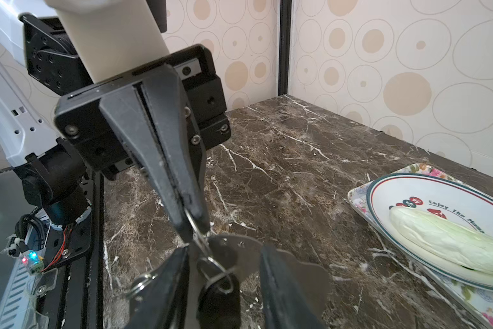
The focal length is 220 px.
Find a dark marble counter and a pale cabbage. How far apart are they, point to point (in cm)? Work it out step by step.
Dark marble counter: pixel (283, 160), depth: about 52.3 cm
Pale cabbage: pixel (456, 243), depth: about 27.2 cm
Difference in the image plane: about 16.5 cm
Depth difference = 52.3 - 27.2 = 25.1 cm
Straight-line distance = sqrt(difference in the image plane^2 + depth difference^2) = sqrt(16.5^2 + 25.1^2) = 30.0 cm
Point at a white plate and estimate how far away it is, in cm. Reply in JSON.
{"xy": [450, 195], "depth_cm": 36.9}
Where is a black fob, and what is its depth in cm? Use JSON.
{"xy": [217, 301], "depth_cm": 8.8}
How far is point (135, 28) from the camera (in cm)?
12.2
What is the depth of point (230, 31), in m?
0.752
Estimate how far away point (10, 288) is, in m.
0.321
